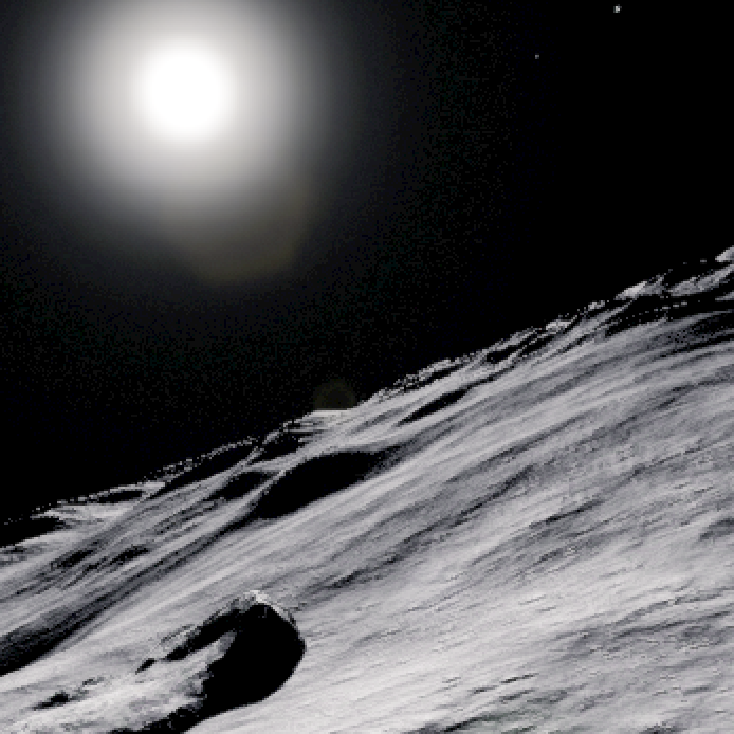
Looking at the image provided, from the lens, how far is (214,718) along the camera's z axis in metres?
37.4

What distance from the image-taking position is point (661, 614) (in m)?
27.3

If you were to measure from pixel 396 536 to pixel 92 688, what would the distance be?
117 feet

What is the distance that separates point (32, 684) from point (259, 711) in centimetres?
4542

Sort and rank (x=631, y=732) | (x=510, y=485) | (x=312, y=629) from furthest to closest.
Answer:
(x=510, y=485), (x=312, y=629), (x=631, y=732)

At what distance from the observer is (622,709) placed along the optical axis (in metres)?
20.1

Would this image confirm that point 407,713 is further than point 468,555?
No

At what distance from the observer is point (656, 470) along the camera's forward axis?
2176 inches

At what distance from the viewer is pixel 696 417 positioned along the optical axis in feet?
219

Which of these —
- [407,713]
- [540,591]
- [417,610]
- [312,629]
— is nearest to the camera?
[407,713]

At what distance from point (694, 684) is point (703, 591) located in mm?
9348

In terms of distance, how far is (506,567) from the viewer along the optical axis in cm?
4783

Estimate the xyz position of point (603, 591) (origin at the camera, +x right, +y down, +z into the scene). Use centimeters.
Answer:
(1244, 1196, 3371)

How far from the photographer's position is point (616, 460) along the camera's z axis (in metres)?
64.4

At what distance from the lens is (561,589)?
3718 cm

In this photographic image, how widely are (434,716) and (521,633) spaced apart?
8.60m

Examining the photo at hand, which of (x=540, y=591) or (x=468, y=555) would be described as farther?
(x=468, y=555)

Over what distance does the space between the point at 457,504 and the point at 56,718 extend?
47948 millimetres

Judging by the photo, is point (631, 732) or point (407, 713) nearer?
point (631, 732)

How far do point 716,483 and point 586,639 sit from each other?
24.4m

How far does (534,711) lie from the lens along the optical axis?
2177cm

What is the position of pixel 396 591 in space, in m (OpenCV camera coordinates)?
(2.59, 19.76, 55.87)

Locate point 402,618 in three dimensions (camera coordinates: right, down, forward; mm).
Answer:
(2663, 18769, 47084)
